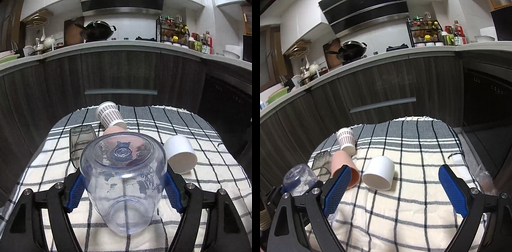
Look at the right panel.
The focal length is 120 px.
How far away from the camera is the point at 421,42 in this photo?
36.50 inches

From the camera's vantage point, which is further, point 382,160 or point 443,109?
point 443,109

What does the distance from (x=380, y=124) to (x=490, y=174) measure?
2.336ft

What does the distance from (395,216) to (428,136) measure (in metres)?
0.277

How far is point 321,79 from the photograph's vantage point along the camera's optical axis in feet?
3.000

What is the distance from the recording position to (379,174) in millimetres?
228

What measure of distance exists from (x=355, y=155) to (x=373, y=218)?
236mm

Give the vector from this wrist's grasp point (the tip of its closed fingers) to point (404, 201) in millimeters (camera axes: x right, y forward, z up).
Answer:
(26, 92, -117)

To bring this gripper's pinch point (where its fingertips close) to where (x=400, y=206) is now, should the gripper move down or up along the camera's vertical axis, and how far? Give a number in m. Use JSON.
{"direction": "down", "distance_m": 0.125}

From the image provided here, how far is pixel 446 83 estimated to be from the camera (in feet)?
2.659

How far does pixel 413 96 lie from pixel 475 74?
0.516 metres

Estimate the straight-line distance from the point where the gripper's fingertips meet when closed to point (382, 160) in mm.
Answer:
141

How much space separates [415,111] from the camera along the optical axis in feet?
3.223

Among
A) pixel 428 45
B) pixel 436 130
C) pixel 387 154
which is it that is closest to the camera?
pixel 387 154

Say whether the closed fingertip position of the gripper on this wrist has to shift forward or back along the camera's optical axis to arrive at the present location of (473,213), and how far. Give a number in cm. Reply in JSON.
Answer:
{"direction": "back", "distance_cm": 8.5}

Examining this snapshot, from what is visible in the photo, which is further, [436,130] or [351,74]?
[351,74]

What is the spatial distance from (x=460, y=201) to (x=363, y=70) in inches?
38.19

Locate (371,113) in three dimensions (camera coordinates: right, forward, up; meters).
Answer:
(-0.127, 1.054, 0.108)

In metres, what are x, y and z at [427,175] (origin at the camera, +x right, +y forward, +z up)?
(0.100, 0.259, -0.120)

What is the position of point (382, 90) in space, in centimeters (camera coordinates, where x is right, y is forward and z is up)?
(-2.8, 93.3, 28.5)

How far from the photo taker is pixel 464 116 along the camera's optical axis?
86.1 centimetres

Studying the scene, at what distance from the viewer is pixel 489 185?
417mm

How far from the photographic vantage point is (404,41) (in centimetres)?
113.5

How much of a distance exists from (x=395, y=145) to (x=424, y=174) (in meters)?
0.155

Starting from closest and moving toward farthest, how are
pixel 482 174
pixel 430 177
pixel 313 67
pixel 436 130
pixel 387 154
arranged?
pixel 430 177 → pixel 387 154 → pixel 436 130 → pixel 482 174 → pixel 313 67

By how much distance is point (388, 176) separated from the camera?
234 millimetres

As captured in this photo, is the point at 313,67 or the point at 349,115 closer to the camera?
the point at 349,115
